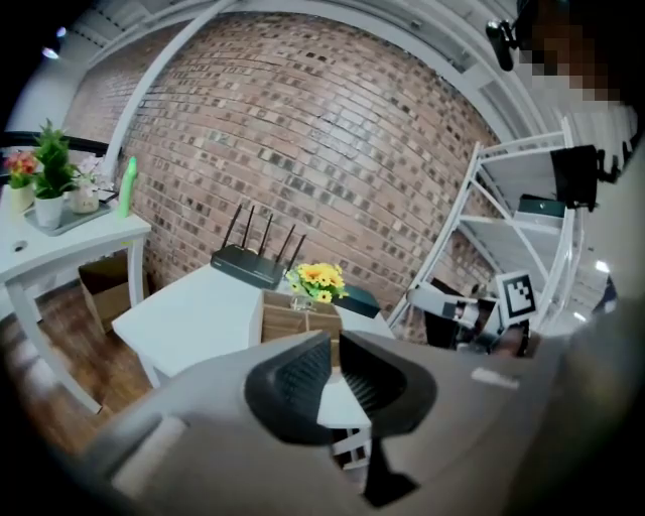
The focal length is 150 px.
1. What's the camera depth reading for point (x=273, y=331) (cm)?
about 29.1 centimeters
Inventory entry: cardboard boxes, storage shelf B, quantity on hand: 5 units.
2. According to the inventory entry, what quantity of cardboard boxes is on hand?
The quantity of cardboard boxes on hand is 5 units.
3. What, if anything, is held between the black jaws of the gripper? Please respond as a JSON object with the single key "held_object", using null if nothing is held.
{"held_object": null}
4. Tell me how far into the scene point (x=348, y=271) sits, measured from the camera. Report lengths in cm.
about 75.2 centimeters
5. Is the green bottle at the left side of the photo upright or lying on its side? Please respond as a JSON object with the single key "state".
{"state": "upright"}
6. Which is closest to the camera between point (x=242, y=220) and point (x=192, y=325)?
point (x=192, y=325)
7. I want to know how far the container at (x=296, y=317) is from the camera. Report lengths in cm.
about 29.8 centimeters
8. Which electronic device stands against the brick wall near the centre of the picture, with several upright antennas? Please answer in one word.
Router
